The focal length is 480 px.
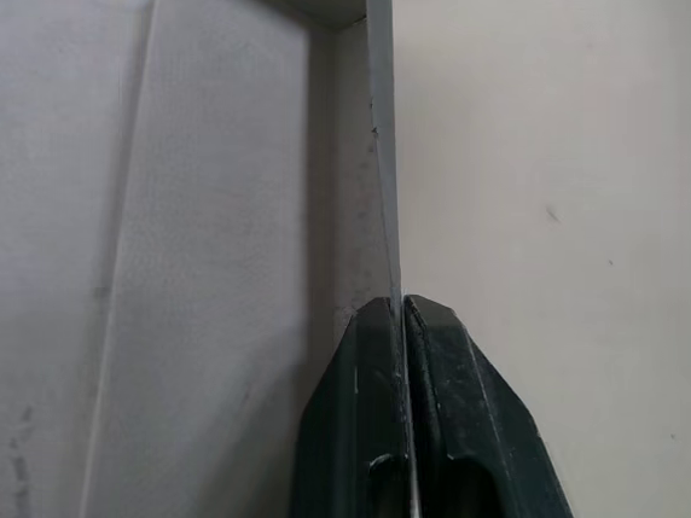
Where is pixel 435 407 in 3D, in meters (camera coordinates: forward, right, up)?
(0.063, 0.012, -0.020)

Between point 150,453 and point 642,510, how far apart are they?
0.359 ft

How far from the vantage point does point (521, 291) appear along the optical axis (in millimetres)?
124

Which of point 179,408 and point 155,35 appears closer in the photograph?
point 179,408

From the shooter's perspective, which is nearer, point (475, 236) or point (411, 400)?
point (411, 400)

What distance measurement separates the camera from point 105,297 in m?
0.102

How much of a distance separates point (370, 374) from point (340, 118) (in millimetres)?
84

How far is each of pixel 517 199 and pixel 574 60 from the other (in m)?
0.055

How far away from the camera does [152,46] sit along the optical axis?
0.132 meters

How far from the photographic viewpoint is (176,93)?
0.127 m

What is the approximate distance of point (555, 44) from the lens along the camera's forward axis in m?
0.152

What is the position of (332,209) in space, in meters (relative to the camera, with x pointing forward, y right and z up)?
(0.122, -0.003, 0.012)

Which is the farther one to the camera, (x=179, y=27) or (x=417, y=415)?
(x=179, y=27)

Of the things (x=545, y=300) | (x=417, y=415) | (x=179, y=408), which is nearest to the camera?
(x=417, y=415)

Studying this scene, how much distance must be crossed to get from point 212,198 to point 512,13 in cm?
11.5

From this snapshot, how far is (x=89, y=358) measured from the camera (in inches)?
3.75

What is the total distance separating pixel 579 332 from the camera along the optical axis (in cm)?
12.1

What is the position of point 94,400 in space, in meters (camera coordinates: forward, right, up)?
(0.091, -0.049, -0.028)

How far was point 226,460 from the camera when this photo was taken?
0.090 meters

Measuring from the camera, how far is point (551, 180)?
135 millimetres

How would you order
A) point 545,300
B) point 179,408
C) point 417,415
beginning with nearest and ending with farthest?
point 417,415, point 179,408, point 545,300

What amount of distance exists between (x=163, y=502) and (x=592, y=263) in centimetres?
11.7

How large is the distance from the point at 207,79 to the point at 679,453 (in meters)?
0.153
